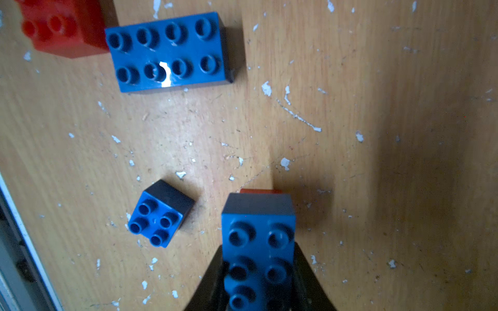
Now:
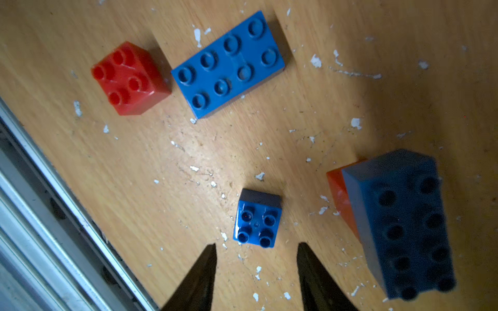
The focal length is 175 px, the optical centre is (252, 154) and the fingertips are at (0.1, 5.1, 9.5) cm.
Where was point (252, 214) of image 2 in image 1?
[150, 210]
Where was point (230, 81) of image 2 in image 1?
[164, 69]
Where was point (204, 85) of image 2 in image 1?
[135, 61]
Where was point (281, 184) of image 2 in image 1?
[199, 191]
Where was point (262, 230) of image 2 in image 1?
[158, 228]
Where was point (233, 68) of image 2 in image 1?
[169, 58]
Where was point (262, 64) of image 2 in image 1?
[199, 67]
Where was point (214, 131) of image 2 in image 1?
[147, 111]
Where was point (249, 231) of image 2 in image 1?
[145, 224]
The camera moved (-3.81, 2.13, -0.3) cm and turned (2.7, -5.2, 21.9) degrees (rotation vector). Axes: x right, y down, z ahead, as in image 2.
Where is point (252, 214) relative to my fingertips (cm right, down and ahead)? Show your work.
In image 1: (150, 210)
Lens distortion: small
Corrected for the turn = (150, 210) rotated by (-2.7, 5.2, -21.9) degrees = (197, 247)
Shift in x = 197 − 252 = -55 px
Pixels from centre = 197 − 252 = -55 px
Depth = (focal length × move right − pixels from centre × move ahead) / shift = (175 × (-3.81) − (-55) × (-0.3)) / (-55) = (-666.75 − 16.5) / (-55) = -683.25 / (-55) = 12.4 cm
Right of the camera ≈ 0.0 cm
Down from the camera ≈ 4.0 cm
Offset = (right, down, depth) − fingertips = (0.0, 4.0, 12.4) − (0.1, 5.1, 9.5) = (-0.1, -1.1, 2.9) cm
If I closed now, would that point be between the fingertips? no
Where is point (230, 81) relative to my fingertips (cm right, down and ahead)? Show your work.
In image 1: (164, 69)
Lens distortion: small
Corrected for the turn = (164, 69) rotated by (-2.7, 5.2, -21.9) degrees = (162, 116)
Shift in x = 162 − 230 = -68 px
Pixels from centre = 162 − 252 = -90 px
Depth = (focal length × move right − pixels from centre × move ahead) / shift = (175 × (-3.81) − (-90) × (-0.3)) / (-68) = (-666.75 − 27) / (-68) = -693.75 / (-68) = 10.2 cm
Right of the camera ≈ -1.2 cm
Down from the camera ≈ -4.0 cm
Offset = (right, down, depth) − fingertips = (-1.2, -4.0, 10.2) − (0.1, 5.1, 9.5) = (-1.3, -9.1, 0.7) cm
If I closed now, would that point be between the fingertips? no
